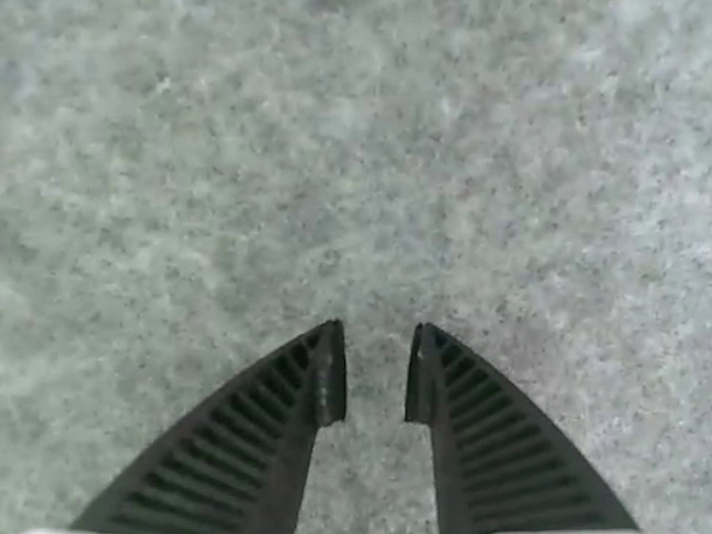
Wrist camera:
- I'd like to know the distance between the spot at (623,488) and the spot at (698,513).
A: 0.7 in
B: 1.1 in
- A
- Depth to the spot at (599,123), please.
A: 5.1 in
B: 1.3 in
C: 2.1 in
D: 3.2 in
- A
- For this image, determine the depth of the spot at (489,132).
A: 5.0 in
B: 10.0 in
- A
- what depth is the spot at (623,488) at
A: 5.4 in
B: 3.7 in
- A
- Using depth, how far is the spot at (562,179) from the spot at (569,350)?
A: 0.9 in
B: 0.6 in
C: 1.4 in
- C
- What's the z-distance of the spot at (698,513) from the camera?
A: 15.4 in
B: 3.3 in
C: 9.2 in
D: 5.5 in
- D
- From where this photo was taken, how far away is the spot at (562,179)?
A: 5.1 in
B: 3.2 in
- A
